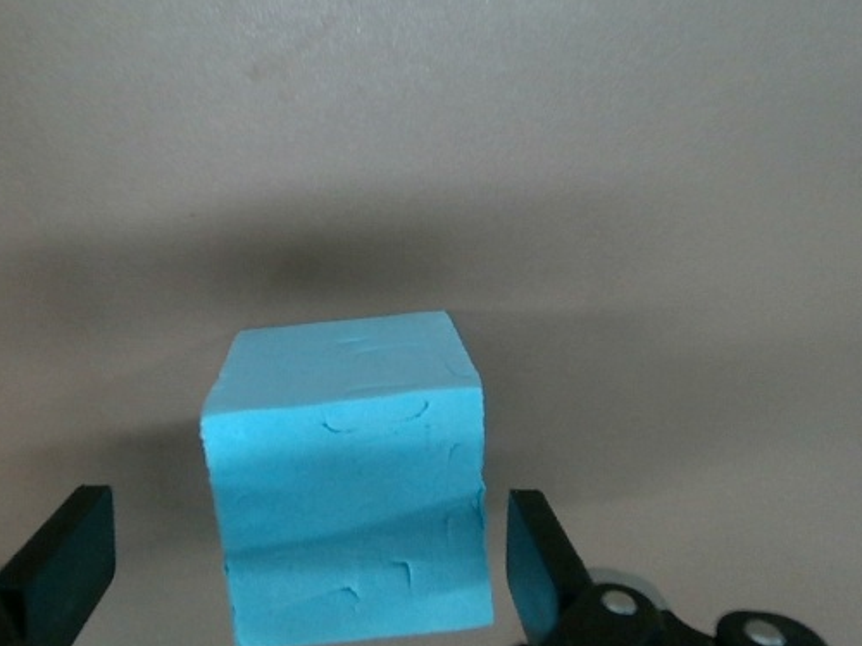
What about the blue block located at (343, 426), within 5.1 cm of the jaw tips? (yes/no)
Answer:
Yes.
